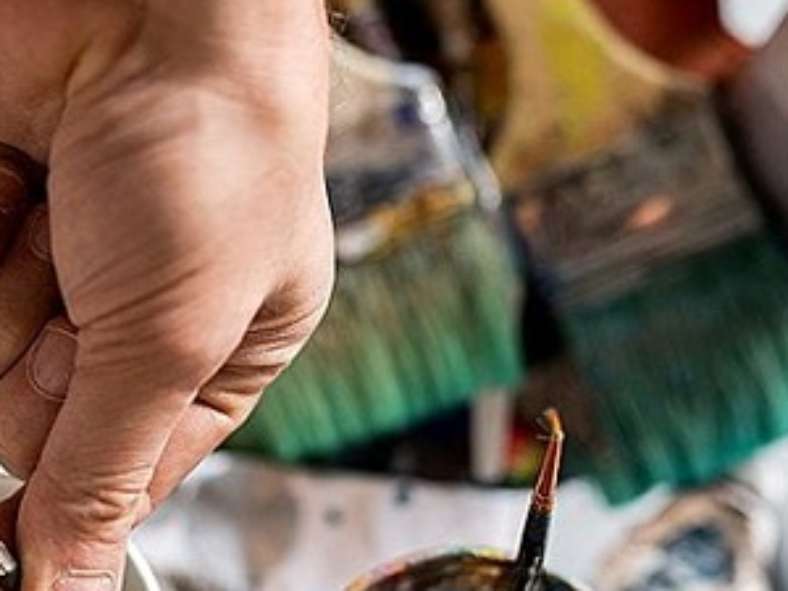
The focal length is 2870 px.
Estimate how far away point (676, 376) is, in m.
0.714
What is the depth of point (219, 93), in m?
0.545
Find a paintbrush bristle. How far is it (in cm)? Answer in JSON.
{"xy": [678, 306], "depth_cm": 71.6}
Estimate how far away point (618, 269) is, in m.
0.719
